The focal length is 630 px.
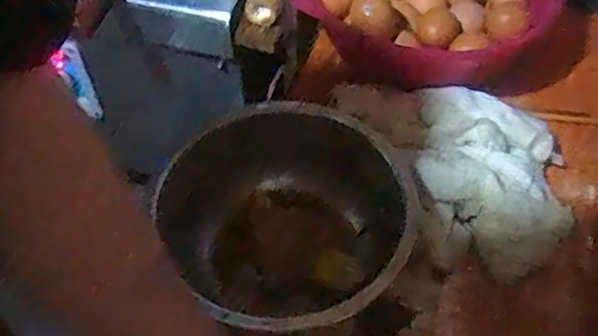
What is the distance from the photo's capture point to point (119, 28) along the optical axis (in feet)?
2.79

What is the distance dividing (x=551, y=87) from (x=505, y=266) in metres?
0.25

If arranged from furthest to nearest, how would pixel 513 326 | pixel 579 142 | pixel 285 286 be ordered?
pixel 579 142 → pixel 285 286 → pixel 513 326

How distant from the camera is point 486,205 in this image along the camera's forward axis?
55.8 cm

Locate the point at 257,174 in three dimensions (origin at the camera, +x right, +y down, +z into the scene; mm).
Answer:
(-37, 5, 580)

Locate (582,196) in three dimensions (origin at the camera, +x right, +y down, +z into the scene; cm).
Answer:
(26.5, 2.7, 58.3)

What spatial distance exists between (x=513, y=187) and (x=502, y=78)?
151mm

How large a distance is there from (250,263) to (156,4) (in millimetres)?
371

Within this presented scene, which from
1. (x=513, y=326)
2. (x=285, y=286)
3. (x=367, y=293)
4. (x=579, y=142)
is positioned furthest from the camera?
(x=579, y=142)

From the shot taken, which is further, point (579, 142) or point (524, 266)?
point (579, 142)

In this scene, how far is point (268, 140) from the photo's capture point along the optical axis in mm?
573

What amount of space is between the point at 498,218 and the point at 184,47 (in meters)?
0.47

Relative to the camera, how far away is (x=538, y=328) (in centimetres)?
51.0

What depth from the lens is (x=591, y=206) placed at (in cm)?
56.9

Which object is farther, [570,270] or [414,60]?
[414,60]

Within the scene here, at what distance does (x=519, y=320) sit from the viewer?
51.6 cm

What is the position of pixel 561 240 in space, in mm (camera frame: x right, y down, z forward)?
(228, 63, 546)

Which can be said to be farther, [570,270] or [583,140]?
[583,140]

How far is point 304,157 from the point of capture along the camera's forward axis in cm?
56.9

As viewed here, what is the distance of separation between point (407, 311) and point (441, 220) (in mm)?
85

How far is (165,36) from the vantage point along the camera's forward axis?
32.61 inches

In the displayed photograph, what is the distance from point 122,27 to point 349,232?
0.47 metres

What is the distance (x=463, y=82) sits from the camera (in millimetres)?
610
